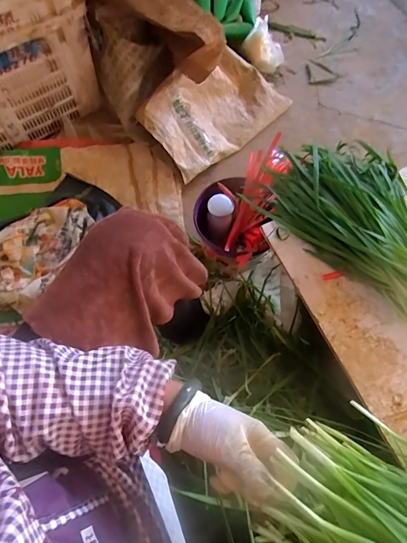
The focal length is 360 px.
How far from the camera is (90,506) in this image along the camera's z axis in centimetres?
34.8

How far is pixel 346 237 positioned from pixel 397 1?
159.6cm

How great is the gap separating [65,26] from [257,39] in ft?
2.19

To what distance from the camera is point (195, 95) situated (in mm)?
1159

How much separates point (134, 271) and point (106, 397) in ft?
0.56

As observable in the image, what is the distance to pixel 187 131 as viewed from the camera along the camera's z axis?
114.5 centimetres

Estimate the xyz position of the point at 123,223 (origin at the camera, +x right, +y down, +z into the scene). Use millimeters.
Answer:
(-106, -63, 480)

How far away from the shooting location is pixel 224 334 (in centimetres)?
83.1

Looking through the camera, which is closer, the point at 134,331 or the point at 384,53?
the point at 134,331

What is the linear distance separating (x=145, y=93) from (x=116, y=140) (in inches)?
7.03

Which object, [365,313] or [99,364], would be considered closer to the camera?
[99,364]

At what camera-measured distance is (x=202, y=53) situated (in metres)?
1.08

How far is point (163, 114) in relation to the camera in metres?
1.12

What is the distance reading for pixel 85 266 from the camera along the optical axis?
0.46 metres

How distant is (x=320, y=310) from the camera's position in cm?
64.0

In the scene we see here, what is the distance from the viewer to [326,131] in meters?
1.28

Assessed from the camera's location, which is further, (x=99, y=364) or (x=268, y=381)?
(x=268, y=381)

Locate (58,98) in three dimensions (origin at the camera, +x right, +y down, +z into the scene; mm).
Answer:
(-444, -529, 1113)

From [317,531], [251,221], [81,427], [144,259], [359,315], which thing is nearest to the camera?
[317,531]

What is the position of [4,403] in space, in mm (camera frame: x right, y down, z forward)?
(-174, 115, 318)

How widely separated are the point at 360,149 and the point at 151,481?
0.79 meters

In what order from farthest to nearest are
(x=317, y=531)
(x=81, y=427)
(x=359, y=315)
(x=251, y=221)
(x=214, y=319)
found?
(x=251, y=221) > (x=214, y=319) > (x=359, y=315) > (x=81, y=427) > (x=317, y=531)

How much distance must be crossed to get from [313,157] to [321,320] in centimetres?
35.1
